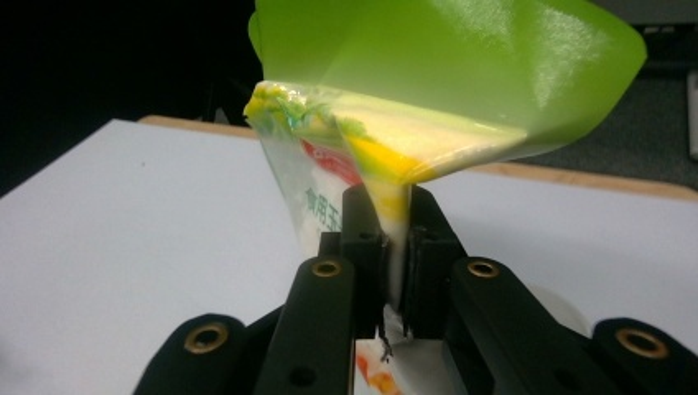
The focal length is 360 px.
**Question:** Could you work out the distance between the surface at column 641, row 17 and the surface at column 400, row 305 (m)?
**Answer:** ~1.640 m.

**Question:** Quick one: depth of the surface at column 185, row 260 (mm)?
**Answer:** ~357 mm.

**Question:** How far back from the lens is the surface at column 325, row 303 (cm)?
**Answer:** ~6.2 cm.

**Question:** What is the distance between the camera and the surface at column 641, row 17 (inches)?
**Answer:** ~48.1 in.

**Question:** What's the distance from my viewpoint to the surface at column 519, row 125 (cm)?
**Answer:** ~8.5 cm.

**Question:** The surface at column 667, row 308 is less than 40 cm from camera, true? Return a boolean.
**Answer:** True

